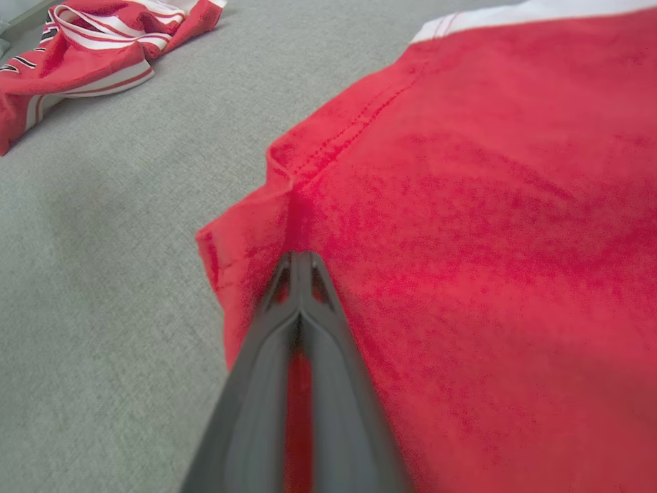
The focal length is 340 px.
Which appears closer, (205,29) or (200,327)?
(200,327)

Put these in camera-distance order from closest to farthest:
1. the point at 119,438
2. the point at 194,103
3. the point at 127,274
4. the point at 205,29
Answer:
the point at 119,438 < the point at 127,274 < the point at 194,103 < the point at 205,29

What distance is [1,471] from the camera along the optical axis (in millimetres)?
120

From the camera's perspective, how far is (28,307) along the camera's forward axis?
0.159m

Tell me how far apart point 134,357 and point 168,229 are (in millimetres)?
63

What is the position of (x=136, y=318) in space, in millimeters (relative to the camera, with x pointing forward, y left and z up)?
(140, 85, -32)

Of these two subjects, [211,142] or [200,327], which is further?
[211,142]

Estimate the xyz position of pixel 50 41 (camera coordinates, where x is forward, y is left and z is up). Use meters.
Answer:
(0.287, 0.268, 0.199)

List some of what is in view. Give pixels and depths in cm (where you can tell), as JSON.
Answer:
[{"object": "red jersey", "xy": [93, 48], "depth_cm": 27.3}, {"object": "red shorts", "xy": [519, 240]}]

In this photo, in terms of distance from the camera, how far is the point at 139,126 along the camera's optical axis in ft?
0.730

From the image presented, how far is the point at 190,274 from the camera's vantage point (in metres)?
0.145

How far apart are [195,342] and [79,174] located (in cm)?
16.6

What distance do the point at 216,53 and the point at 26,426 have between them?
0.276 meters

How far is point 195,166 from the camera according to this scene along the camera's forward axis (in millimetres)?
184

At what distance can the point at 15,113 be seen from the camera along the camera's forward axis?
251 millimetres

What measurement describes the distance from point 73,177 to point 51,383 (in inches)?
5.50

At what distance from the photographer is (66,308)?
15.2 centimetres

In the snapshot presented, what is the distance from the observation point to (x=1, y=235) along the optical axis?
7.79 inches
